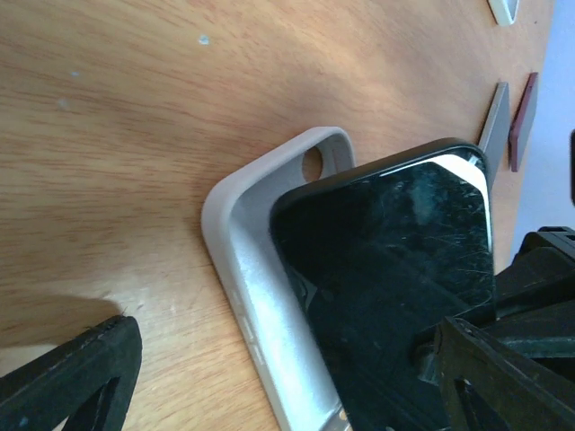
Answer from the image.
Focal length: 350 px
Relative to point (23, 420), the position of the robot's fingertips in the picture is higher.
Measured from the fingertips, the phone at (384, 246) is 1.7 in away.
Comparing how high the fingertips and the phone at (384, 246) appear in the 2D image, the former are lower.
